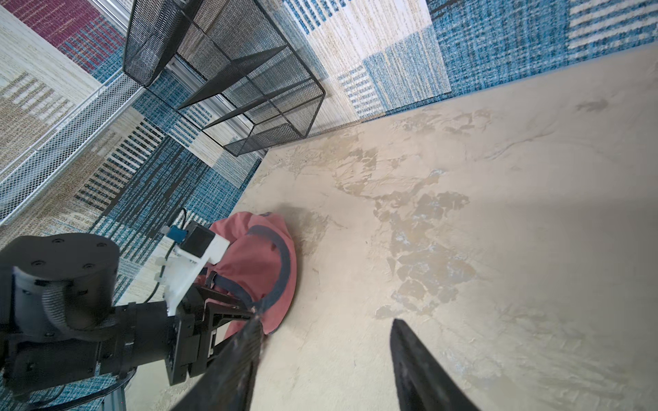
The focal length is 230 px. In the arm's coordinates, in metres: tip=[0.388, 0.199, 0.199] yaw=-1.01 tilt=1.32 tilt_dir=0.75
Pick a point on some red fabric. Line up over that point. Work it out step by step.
Red fabric: pixel (250, 264)
Going straight down, the gripper lands at: (449, 393)
Offset right in the picture ≈ -0.234 m
Offset up in the picture ≈ 0.171 m
Picture right, in the arm's axes = (cos(yaw), sin(yaw)) = (cos(-1.01), sin(-1.01)) = (0.532, -0.847)
Picture up, in the arm's axes = (-sin(yaw), cos(yaw)) = (0.847, 0.532)
Move = offset right * picture right + offset up * picture up = -0.234 * (0.532, -0.847) + 0.171 * (0.847, 0.532) = (0.020, 0.289) m
Goal = tip + move = (0.388, 0.199) + (0.020, 0.289) = (0.408, 0.488) m
Distance to move = sqrt(0.020^2 + 0.289^2) = 0.290 m
Lined up before the move (within 0.02 m)? 0.290 >= 0.02, so no
